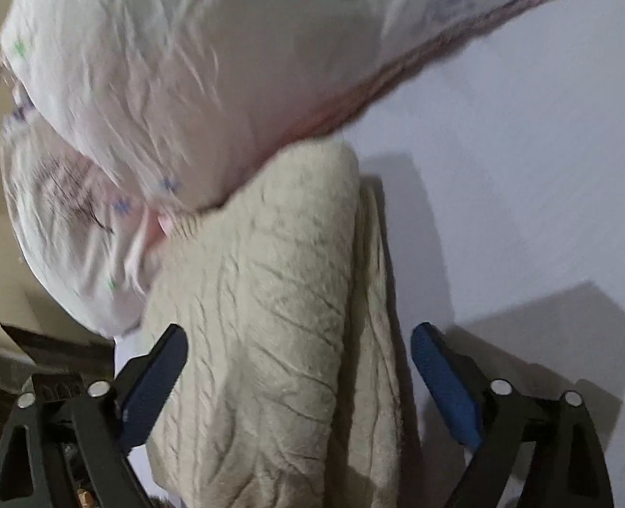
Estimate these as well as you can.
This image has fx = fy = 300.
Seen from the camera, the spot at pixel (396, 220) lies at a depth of 0.147 m.
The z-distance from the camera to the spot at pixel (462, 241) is 0.122 m.
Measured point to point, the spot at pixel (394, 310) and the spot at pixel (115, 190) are 0.313 m apart.
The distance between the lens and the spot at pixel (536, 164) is 0.100 m.
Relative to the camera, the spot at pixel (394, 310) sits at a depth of 0.141 m.
